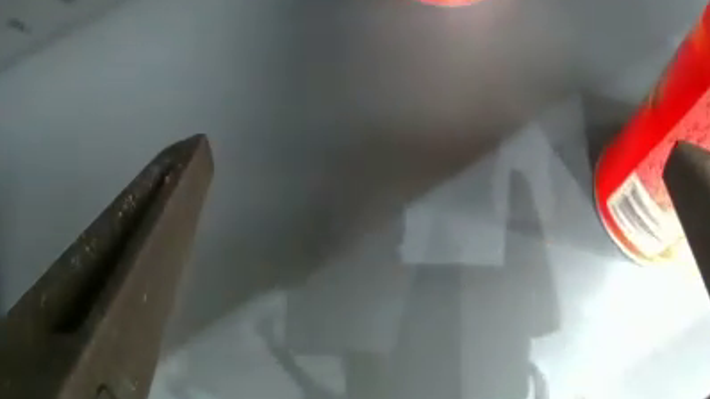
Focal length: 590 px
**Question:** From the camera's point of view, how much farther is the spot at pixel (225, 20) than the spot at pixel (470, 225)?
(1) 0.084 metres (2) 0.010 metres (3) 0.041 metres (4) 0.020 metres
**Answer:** (3) 0.041 metres

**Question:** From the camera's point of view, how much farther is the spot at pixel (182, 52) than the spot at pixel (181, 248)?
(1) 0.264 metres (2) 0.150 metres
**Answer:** (2) 0.150 metres

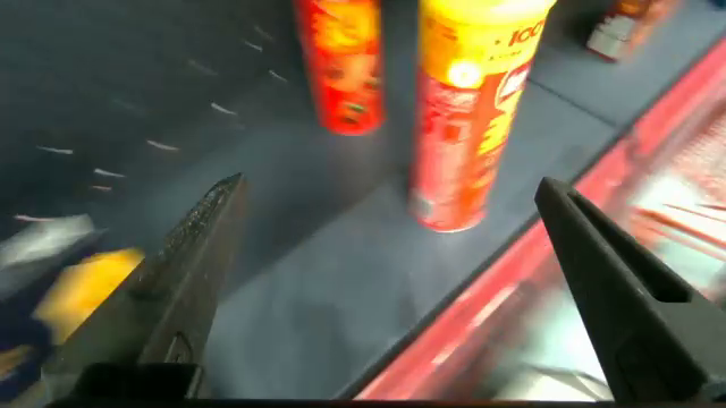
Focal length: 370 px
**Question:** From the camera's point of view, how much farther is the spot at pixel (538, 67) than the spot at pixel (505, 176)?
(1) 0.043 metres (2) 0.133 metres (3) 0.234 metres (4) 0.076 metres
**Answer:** (4) 0.076 metres

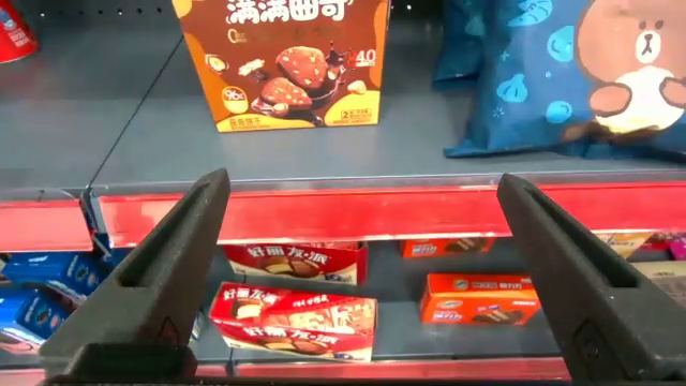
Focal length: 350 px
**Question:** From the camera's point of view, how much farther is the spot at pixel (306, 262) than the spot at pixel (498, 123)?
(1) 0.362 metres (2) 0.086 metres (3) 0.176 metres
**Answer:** (1) 0.362 metres

